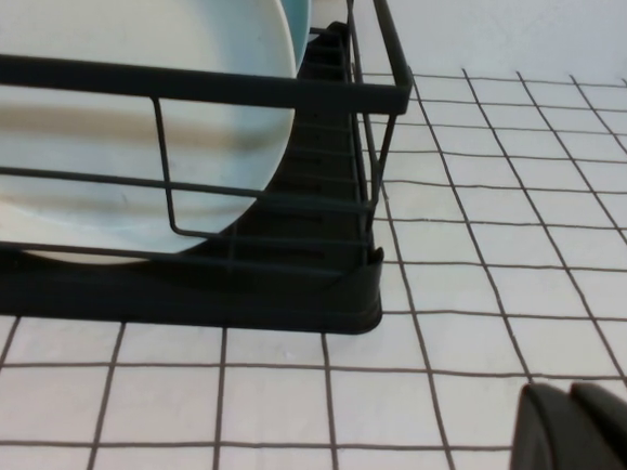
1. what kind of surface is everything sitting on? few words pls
white surface with dark grid lines
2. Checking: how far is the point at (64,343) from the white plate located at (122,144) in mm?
102 millimetres
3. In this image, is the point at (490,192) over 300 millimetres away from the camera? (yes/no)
yes
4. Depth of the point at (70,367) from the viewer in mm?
307 millimetres
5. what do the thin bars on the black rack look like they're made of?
They look like black-coated metal wire.
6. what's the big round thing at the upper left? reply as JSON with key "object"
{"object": "white plate"}
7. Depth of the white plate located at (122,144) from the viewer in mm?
305 millimetres
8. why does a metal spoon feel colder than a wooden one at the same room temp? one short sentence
Metal conducts heat away from your hand faster than wood does.
